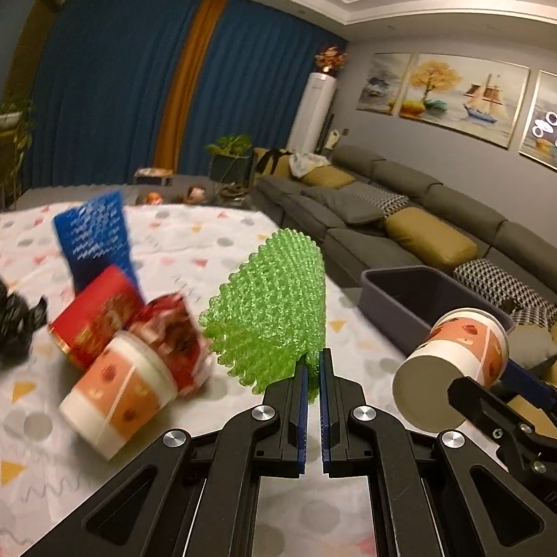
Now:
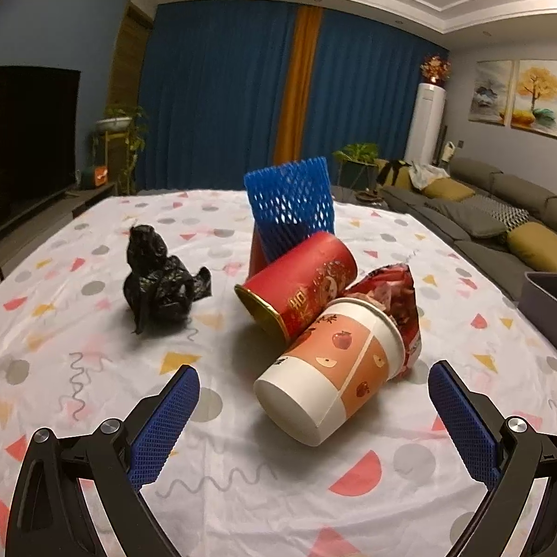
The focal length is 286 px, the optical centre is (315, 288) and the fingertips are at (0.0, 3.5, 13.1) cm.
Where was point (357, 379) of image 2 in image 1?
[121, 407]
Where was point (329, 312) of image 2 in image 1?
[109, 345]
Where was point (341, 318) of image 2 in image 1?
[112, 352]
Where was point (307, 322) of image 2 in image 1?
[96, 354]
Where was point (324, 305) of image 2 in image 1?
[110, 336]
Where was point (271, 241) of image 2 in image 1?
[79, 275]
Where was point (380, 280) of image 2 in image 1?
[156, 310]
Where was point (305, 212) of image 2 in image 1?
[102, 244]
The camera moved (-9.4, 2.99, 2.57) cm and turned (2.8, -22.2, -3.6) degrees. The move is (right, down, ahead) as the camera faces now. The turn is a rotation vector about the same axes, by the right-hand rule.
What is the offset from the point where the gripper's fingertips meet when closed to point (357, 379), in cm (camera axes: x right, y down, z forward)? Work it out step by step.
Match in image 1: (121, 407)
Lens distortion: too large to triangulate
Estimated depth ≈ 15.5 cm
Right of the camera ≈ 2.4 cm
Down from the camera ≈ 5.1 cm
Offset = (right, down, depth) - fingertips = (2.4, 5.1, 15.5) - (0.0, 3.5, 13.1) = (2.4, 1.6, 2.4) cm
Between the fingers? no
